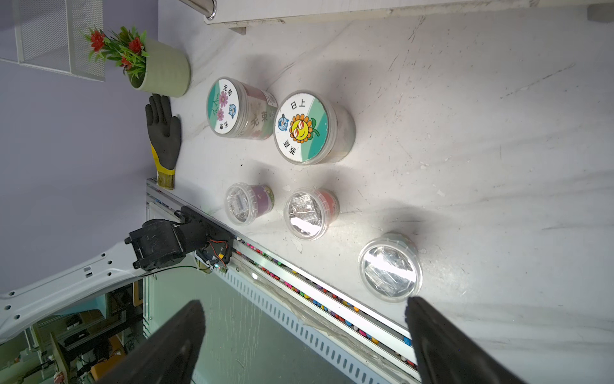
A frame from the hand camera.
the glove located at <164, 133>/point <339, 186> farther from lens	The glove located at <164, 133>.
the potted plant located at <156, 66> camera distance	0.44 metres.
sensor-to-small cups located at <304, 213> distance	0.30 metres.
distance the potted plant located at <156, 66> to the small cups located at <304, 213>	0.42 metres.
